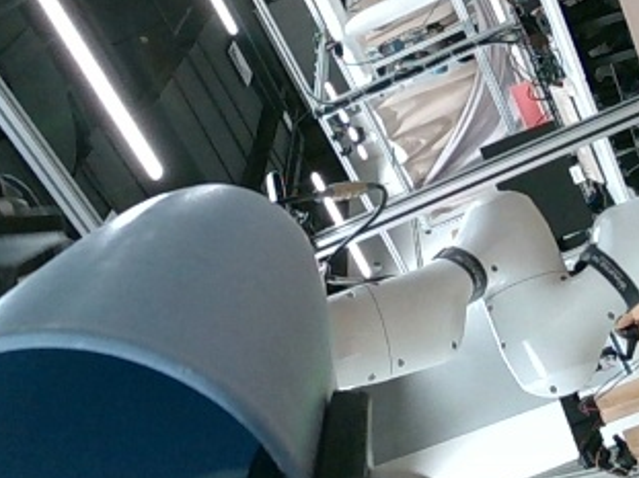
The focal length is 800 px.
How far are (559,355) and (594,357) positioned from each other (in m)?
0.04

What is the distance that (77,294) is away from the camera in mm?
134

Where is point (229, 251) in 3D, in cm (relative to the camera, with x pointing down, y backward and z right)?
(0.2, -16.0, -1.8)

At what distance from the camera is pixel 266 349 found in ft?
0.46

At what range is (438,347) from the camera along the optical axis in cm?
81.4

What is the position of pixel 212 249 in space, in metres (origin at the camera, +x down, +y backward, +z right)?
(0.002, -0.158, -0.021)

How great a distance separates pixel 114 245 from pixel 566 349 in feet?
2.49

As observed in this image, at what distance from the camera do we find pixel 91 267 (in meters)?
0.14

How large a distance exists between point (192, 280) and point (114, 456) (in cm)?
6.4

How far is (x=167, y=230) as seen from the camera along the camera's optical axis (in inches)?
6.31

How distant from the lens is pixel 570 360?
84.4 cm

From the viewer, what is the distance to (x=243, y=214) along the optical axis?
6.99 inches

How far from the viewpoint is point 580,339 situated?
839 mm

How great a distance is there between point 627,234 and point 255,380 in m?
0.82

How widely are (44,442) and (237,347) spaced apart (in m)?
0.07

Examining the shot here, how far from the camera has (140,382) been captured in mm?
193

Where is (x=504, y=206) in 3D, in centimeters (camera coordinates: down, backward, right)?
(-3.9, -92.8, 21.8)
